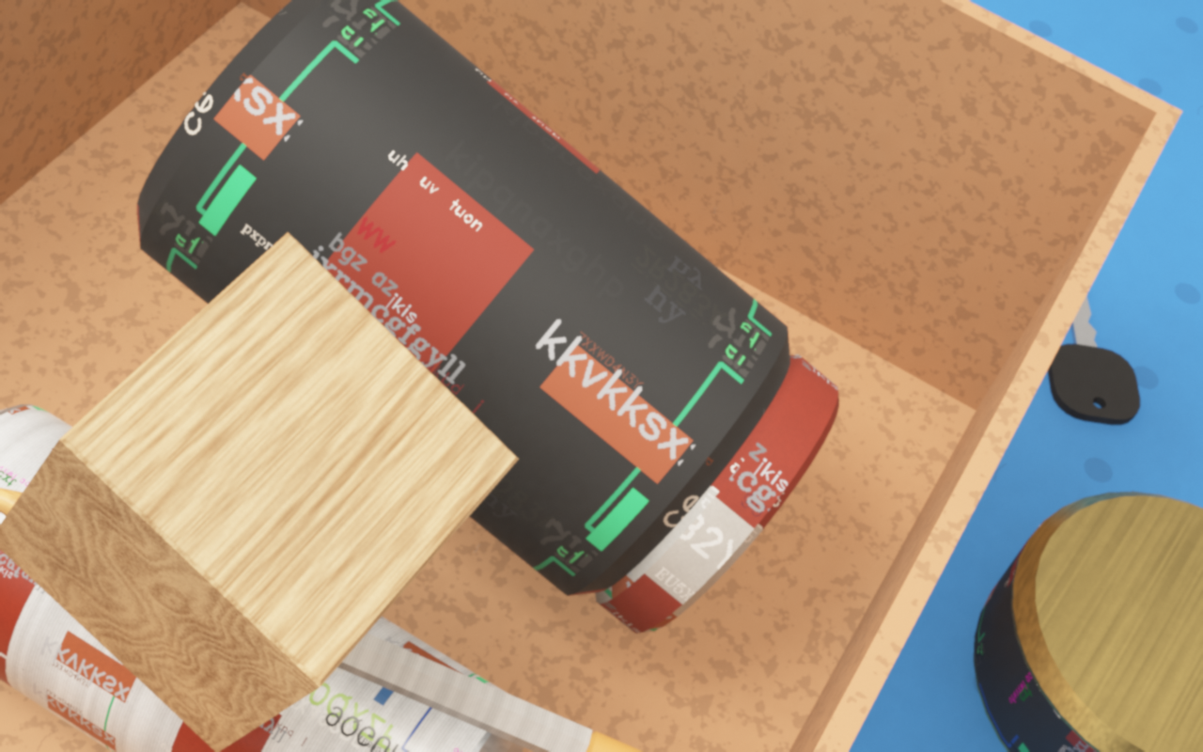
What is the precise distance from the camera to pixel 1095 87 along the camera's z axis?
1.409ft

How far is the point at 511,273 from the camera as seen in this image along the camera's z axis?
388mm

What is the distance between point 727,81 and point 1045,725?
0.18m

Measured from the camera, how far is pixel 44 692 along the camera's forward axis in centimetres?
37.8

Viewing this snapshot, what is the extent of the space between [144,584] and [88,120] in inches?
8.90

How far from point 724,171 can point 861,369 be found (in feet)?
0.22

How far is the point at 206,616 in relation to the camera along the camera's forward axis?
314 millimetres

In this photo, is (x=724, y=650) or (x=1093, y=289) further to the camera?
(x=1093, y=289)

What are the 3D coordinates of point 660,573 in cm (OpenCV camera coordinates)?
(1.3, 4.3, 40.2)

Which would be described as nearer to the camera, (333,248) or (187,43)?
(333,248)

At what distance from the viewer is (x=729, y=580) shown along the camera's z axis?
464 millimetres

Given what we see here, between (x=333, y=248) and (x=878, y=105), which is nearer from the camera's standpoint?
(x=333, y=248)

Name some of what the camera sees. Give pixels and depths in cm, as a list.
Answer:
- key [1092,378]: 53.3 cm

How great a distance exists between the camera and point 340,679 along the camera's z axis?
0.37 m

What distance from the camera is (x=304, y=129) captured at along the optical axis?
1.259 ft

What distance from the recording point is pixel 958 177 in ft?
1.53

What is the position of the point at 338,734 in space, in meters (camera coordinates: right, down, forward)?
(-0.052, 0.070, 0.361)

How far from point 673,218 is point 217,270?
0.17 m
